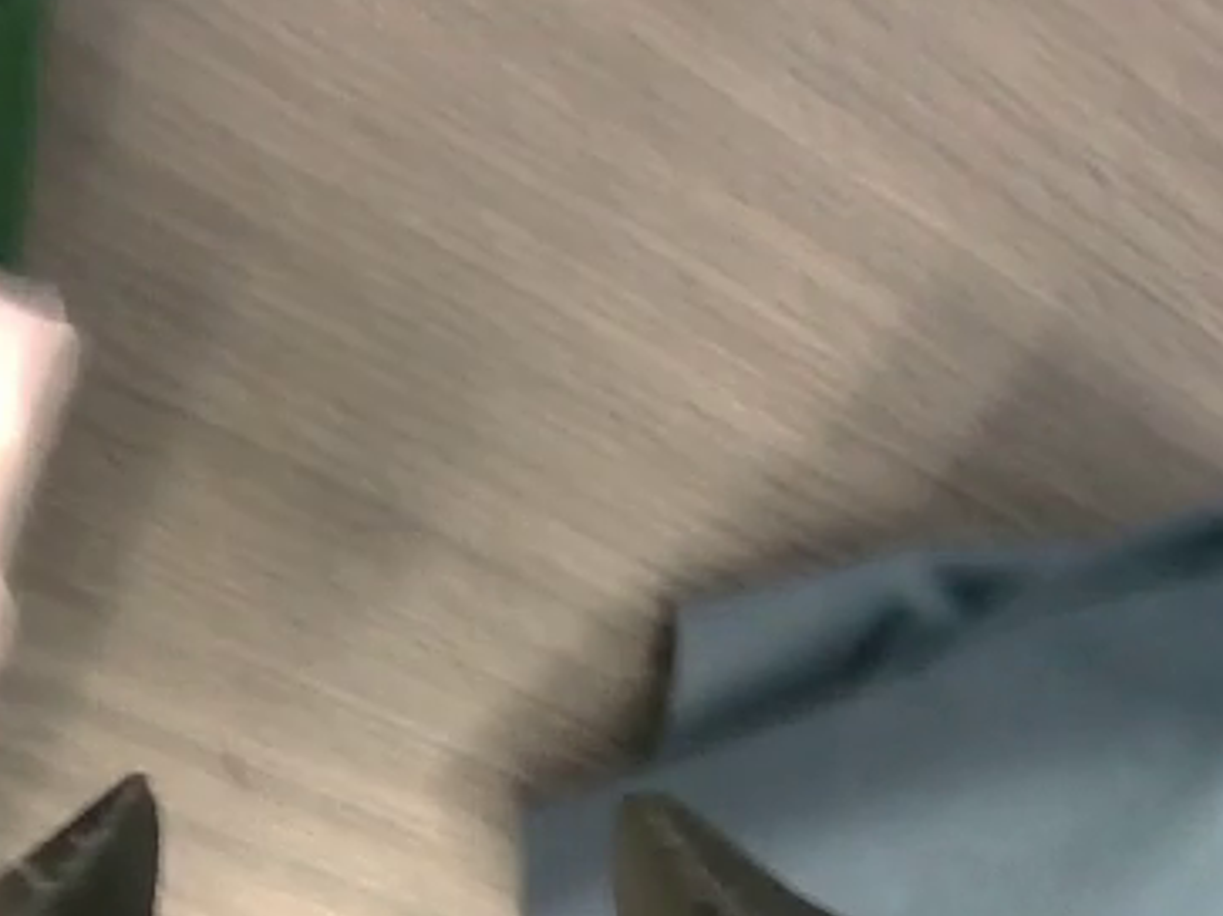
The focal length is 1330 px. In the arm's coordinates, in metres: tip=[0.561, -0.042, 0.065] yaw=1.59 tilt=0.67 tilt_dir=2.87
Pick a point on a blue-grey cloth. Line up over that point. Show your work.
Blue-grey cloth: pixel (965, 715)
Going straight down, the gripper lands at: (328, 702)
Offset right in the picture ≈ 0.091 m
Offset up in the picture ≈ -0.003 m
Picture right, in the arm's axes = (cos(yaw), sin(yaw)) = (cos(1.59), sin(1.59)) = (-0.019, 1.000)
Picture up, in the arm's axes = (-sin(yaw), cos(yaw)) = (-1.000, -0.019)
Move = offset right × picture right + offset up × picture up = 0.091 × (-0.019, 1.000) + (-0.003) × (-1.000, -0.019) = (0.001, 0.091) m
Goal = tip + move = (0.561, -0.042) + (0.001, 0.091) = (0.562, 0.049) m
Length of the move = √(0.001² + 0.091²) = 0.091 m
Lined up to begin with (within 0.02 m)? 0.091 ≥ 0.02, so no
